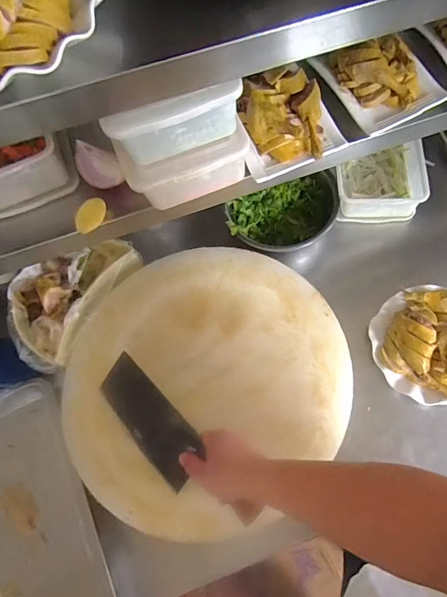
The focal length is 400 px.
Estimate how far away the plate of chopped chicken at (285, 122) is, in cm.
60.1
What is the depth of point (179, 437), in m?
0.587
